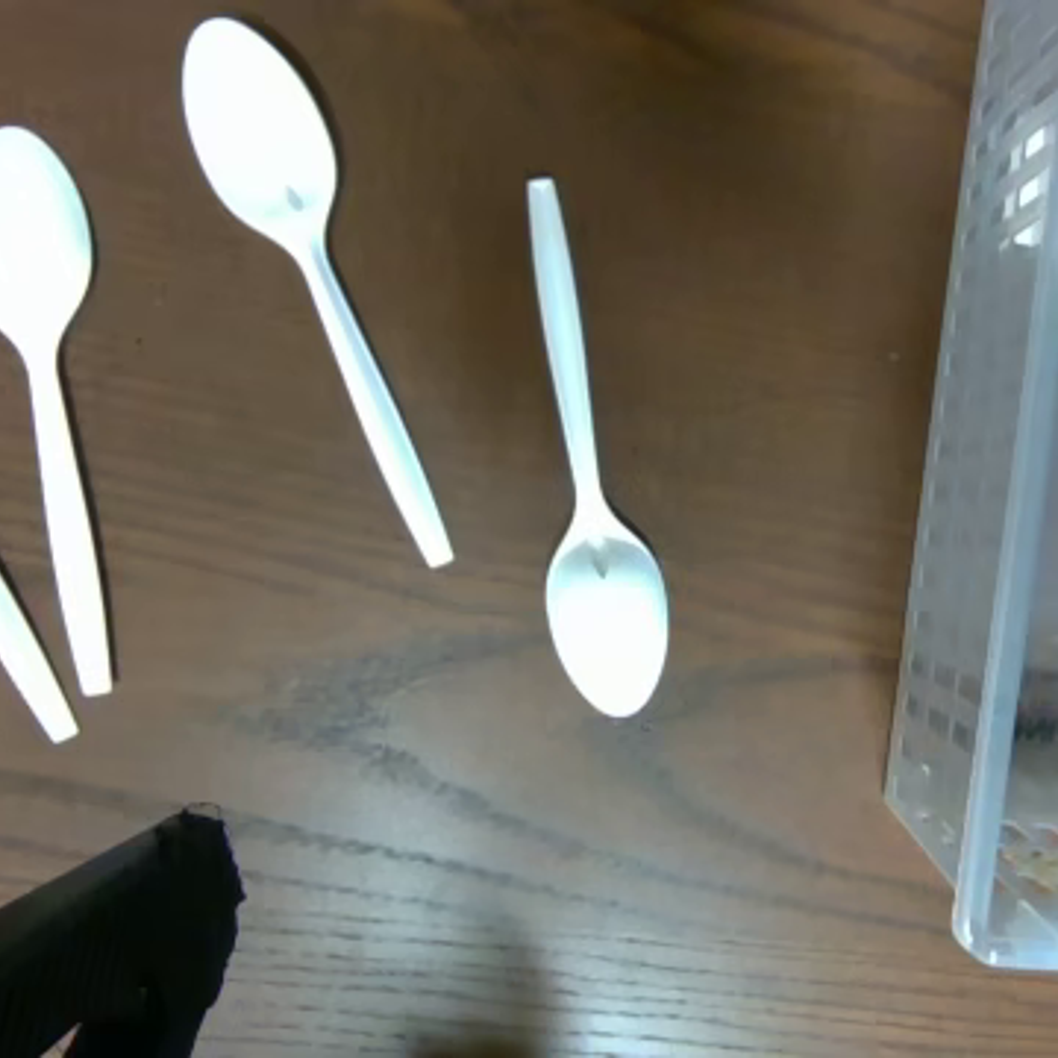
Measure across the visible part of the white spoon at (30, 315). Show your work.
Real size ≈ 15.8 cm
Edge pixels: (7, 127), (74, 661)
Size in the image = √((74 - 7)² + (661 - 127)²) = 538 px
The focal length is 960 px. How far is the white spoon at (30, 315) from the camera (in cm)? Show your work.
Distance from the camera = focal length × real size / size in the image = 960 × 15.8 / 538 = 28.2 cm
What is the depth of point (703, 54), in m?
0.301
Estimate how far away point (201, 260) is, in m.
0.284
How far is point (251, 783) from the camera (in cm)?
29.3
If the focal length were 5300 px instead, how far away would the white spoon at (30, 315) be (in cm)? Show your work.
Distance from the camera = focal length × real size / size in the image = 5300 × 15.8 / 538 = 155.7 cm
